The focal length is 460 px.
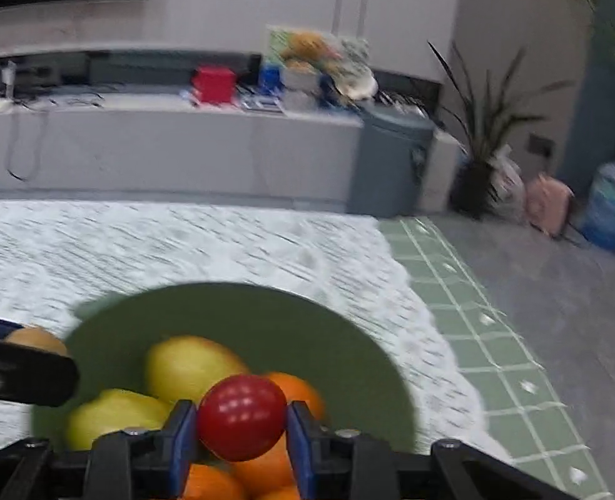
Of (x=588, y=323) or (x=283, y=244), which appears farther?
(x=588, y=323)

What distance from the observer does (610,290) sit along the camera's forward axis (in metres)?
1.599

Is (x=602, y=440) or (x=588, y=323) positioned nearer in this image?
(x=602, y=440)

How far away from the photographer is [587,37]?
5.965 feet

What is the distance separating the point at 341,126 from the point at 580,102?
4.429ft

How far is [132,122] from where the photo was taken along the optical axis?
1.487 m

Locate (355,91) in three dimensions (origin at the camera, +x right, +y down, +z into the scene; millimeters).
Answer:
(193, -610, 1732)

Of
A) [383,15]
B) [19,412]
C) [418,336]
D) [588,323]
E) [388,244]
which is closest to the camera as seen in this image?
[19,412]

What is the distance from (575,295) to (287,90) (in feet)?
4.251

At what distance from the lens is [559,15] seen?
1.762 m

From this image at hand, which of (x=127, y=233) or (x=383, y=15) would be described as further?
(x=383, y=15)

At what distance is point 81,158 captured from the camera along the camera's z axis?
4.929 ft

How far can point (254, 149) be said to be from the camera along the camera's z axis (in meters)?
1.613

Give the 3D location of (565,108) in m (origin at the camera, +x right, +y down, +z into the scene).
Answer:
(1.292, -0.721, 2.004)

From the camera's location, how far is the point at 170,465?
90 mm

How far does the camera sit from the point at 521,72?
74.27 inches

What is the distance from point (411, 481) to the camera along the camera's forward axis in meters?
0.088

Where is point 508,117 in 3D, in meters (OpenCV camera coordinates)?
(0.867, -0.574, 1.820)

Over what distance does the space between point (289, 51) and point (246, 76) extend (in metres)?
0.200

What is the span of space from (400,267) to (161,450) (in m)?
0.463

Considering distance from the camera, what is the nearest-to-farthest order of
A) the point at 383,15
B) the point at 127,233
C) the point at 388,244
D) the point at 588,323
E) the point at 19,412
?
the point at 19,412, the point at 127,233, the point at 388,244, the point at 588,323, the point at 383,15

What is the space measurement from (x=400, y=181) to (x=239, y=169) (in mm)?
561

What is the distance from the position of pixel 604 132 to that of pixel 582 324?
4.346ft
